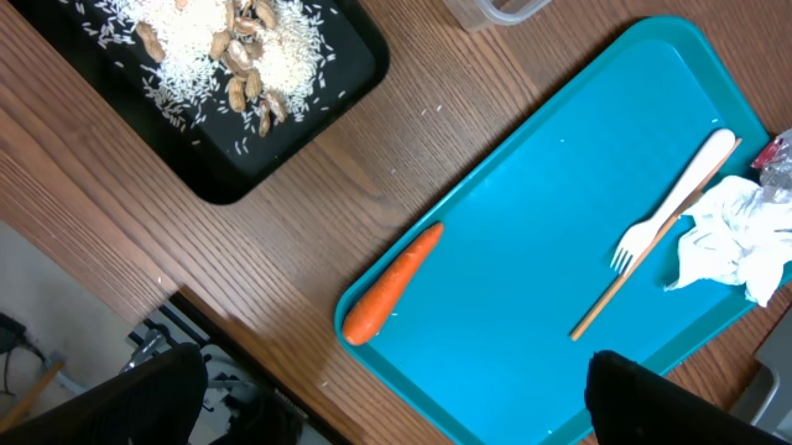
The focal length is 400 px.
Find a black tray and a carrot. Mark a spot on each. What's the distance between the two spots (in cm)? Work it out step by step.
Black tray: pixel (218, 172), depth ~ 34.2 cm
Carrot: pixel (366, 317), depth ~ 36.0 cm
Difference across the image ~ 17.9 cm
Depth difference = 36.0 - 34.2 = 1.8 cm
Straight-line distance = sqrt(difference across the image**2 + depth difference**2) = sqrt(17.9**2 + 1.8**2) = 18.0 cm
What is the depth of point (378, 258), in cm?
37.4
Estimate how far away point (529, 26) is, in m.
0.330
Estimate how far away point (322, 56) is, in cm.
31.8
